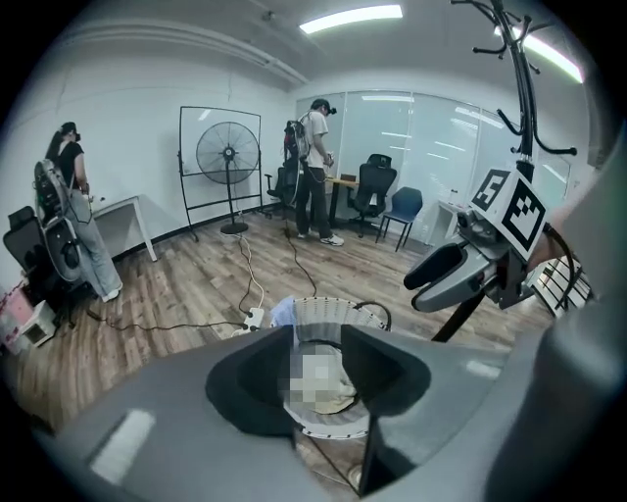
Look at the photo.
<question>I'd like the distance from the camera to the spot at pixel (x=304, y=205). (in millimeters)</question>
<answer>1722 mm.</answer>
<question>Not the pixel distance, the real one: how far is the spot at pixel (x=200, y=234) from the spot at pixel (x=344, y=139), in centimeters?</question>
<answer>280.2 cm.</answer>
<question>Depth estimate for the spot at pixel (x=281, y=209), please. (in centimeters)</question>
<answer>310.0 cm.</answer>
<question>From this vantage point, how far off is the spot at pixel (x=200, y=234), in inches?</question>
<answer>70.5 in.</answer>
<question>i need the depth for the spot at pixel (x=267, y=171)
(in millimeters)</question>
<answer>2676 mm.</answer>
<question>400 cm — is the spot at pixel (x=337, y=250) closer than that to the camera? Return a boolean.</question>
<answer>True</answer>
